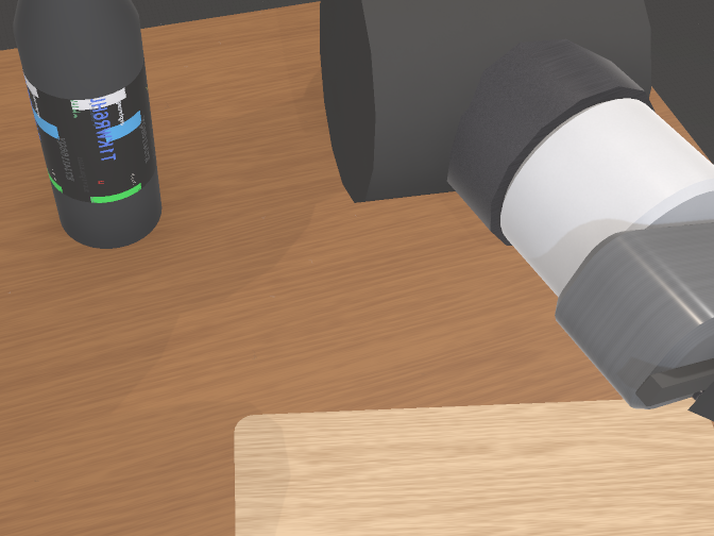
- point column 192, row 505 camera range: 46.9 cm
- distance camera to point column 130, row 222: 55.2 cm
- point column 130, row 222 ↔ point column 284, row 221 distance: 9.2 cm
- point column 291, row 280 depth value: 55.9 cm
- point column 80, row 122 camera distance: 48.4 cm
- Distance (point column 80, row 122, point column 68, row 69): 3.4 cm
